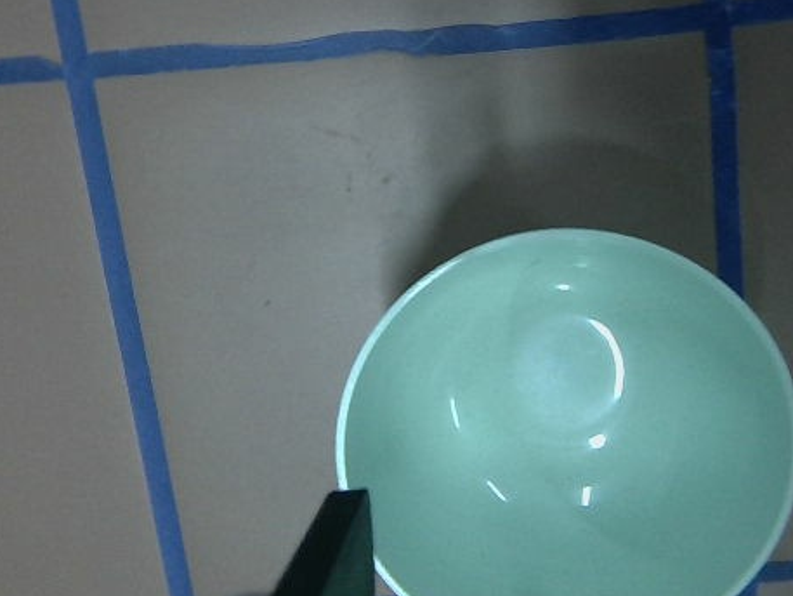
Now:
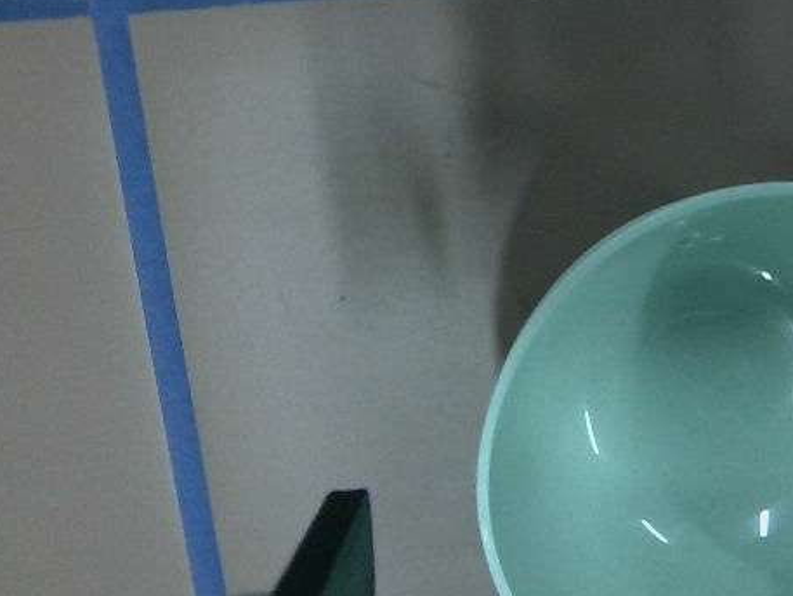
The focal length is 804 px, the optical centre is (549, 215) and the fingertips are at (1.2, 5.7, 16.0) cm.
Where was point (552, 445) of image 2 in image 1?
[422, 425]
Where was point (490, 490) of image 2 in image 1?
[347, 452]
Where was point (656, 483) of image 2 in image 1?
[507, 459]
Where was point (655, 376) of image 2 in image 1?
[505, 373]
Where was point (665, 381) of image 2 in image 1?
[514, 378]
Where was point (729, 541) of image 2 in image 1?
[563, 507]
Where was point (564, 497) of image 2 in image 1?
[433, 467]
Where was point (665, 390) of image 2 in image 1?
[514, 384]
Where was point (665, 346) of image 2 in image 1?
[514, 351]
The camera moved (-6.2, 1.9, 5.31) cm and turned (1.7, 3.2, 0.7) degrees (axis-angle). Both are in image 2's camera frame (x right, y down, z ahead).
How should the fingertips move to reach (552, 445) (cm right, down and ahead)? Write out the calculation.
In image 1: (422, 425)
Lens distortion: small
Without the rotation = (422, 425) rotated by (-1.7, -3.2, -0.7) degrees = (377, 455)
Disparity in x = 377 - 552 = -175 px
Pixels from centre = 377 - 549 = -172 px
Depth = (focal length * move right - pixels from centre * move ahead) / disparity = (804 * (-6.2) - (-172) * 5.31) / (-175) = (-4984.8 - (-913.32)) / (-175) = -4071.48 / (-175) = 23.3 cm
Right of the camera = (x - centre x) * depth / focal length = (552 - 549) * 23.3 / 804 = 0.1 cm
Down from the camera = (y - centre y) * depth / focal length = (445 - 215) * 23.3 / 804 = 6.7 cm
Offset = (right, down, depth) - fingertips = (0.1, 6.7, 23.3) - (1.2, 5.7, 16.0) = (-1.1, 1.0, 7.3) cm
Between the fingers? no
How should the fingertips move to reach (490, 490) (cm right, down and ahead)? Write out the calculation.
In image 1: (347, 452)
Lens distortion: small
Without the rotation = (347, 452) rotated by (-1.7, -3.2, -0.7) degrees = (300, 485)
Disparity in x = 300 - 490 = -190 px
Pixels from centre = 300 - 549 = -249 px
Depth = (focal length * move right - pixels from centre * move ahead) / disparity = (804 * (-6.2) - (-249) * 5.31) / (-190) = (-4984.8 - (-1322.19)) / (-190) = -3662.61 / (-190) = 19.3 cm
Right of the camera = (x - centre x) * depth / focal length = (490 - 549) * 19.3 / 804 = -1.4 cm
Down from the camera = (y - centre y) * depth / focal length = (490 - 215) * 19.3 / 804 = 6.6 cm
Offset = (right, down, depth) - fingertips = (-1.4, 6.6, 19.3) - (1.2, 5.7, 16.0) = (-2.6, 0.9, 3.3) cm
Between the fingers? no
